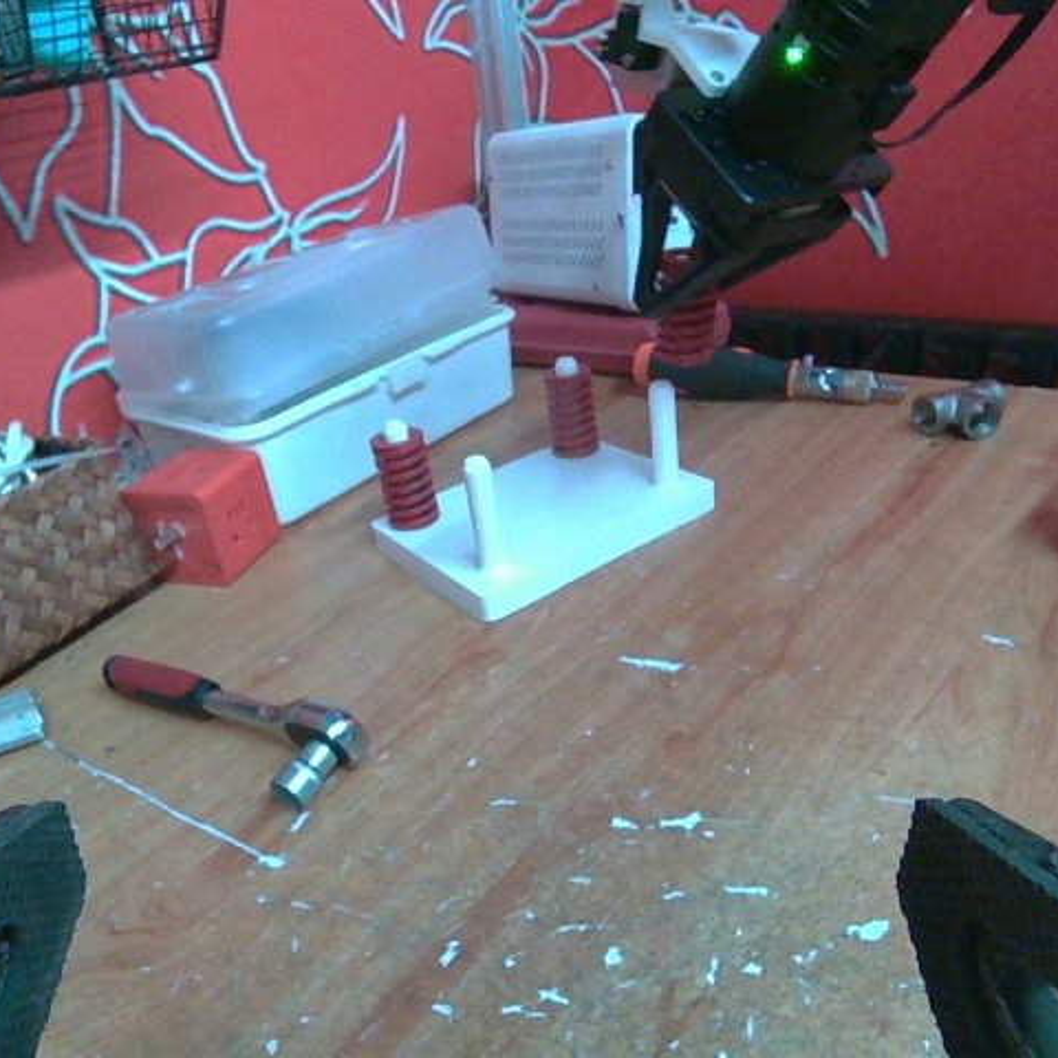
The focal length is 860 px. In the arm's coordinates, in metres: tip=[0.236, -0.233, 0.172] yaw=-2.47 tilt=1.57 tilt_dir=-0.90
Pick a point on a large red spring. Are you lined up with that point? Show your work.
Large red spring: at (402, 452)
Spot straight below the gripper: below the picture
Offset right in the picture ≈ -0.060 m
Offset up in the picture ≈ 0.363 m
Picture right, in the arm's axes = (cos(yaw), sin(yaw)) = (cos(-2.47), sin(-2.47)) = (-0.783, -0.622)
Picture up, in the arm's axes = (-sin(yaw), cos(yaw)) = (0.622, -0.783)
Move = offset right × picture right + offset up × picture up = -0.060 × (-0.783, -0.622) + 0.363 × (0.622, -0.783) = (0.273, -0.247) m
New position = tip + move = (0.236, -0.233) + (0.273, -0.247) = (0.509, -0.480) m
Distance to move = √(0.273² + (-0.247)²) = 0.368 m
Lined up (within 0.02 m)? 0.368 ≥ 0.02, so no
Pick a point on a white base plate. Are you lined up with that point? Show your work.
White base plate: at (578, 516)
Spot straight below the gripper: below the picture
Offset right in the picture ≈ 0.028 m
Offset up in the picture ≈ 0.356 m
Picture right, in the arm's axes = (cos(yaw), sin(yaw)) = (cos(-2.47), sin(-2.47)) = (-0.783, -0.622)
Picture up, in the arm's axes = (-sin(yaw), cos(yaw)) = (0.622, -0.783)
Move = offset right × picture right + offset up × picture up = 0.028 × (-0.783, -0.622) + 0.356 × (0.622, -0.783) = (0.200, -0.296) m
New position = tip + move = (0.236, -0.233) + (0.200, -0.296) = (0.436, -0.529) m
Distance to move = √(0.200² + (-0.296)²) = 0.357 m
Lined up (within 0.02 m)? 0.357 ≥ 0.02, so no
